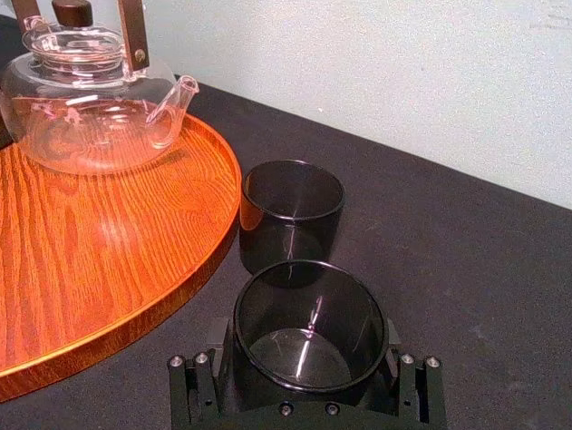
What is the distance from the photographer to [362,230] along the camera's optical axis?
0.960ft

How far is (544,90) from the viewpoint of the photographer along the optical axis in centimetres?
32.2

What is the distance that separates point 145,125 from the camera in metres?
0.292

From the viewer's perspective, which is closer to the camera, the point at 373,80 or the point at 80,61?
the point at 80,61

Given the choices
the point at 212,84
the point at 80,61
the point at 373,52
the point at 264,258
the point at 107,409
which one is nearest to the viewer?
the point at 107,409

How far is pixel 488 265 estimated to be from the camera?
0.275 metres

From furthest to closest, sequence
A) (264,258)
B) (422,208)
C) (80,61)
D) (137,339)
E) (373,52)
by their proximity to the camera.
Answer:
(373,52) → (422,208) → (80,61) → (264,258) → (137,339)

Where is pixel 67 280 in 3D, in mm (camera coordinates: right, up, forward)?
(-137, -41, 223)

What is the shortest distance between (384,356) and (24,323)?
0.634 feet

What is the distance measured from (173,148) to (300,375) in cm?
26.1

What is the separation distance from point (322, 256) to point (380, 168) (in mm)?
176

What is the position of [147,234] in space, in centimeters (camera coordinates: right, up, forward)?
(-10.2, -1.4, 26.2)

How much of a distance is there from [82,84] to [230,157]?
5.06 inches

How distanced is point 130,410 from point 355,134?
366 millimetres

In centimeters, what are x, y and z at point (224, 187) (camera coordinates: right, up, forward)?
(-5.4, 2.4, 31.6)

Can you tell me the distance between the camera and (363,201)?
12.79 inches

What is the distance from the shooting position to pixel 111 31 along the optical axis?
0.980 ft

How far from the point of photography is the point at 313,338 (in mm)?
196

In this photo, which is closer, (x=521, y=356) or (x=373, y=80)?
(x=521, y=356)

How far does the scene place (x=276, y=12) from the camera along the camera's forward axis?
41.3 cm

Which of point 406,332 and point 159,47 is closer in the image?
point 406,332

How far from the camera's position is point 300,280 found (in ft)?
0.617

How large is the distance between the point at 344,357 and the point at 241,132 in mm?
290
